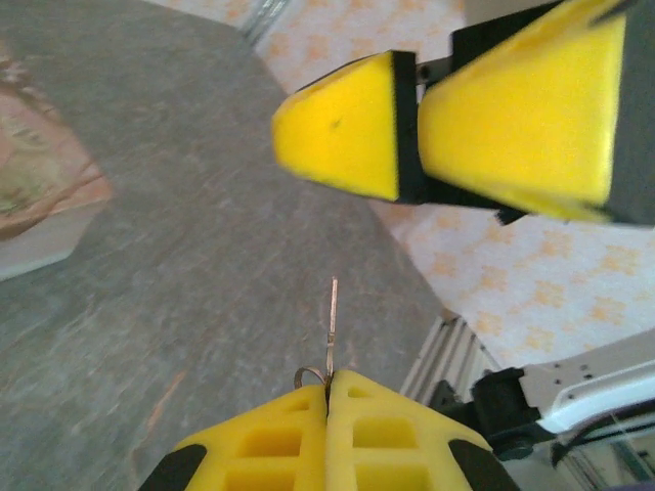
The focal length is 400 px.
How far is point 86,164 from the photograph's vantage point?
0.940 feet

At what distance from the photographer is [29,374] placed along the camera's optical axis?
26.9 cm

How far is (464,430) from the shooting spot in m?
0.066

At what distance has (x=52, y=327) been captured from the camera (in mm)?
294

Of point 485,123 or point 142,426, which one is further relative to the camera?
point 142,426

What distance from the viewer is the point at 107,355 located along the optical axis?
1.018 feet

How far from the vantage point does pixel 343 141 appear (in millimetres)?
146

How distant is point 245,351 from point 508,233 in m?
0.537

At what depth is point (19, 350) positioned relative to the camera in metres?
0.273

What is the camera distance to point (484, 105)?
0.079 metres

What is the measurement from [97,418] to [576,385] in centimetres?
43.6

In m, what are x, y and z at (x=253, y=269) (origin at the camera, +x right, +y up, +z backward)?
(-0.081, -0.027, -0.472)

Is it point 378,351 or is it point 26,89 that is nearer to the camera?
point 26,89

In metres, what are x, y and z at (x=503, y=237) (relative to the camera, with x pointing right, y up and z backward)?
(0.327, 0.016, -0.727)

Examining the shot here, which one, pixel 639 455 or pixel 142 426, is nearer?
pixel 142 426

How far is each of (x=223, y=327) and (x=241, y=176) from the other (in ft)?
0.771

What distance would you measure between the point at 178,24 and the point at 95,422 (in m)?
0.628
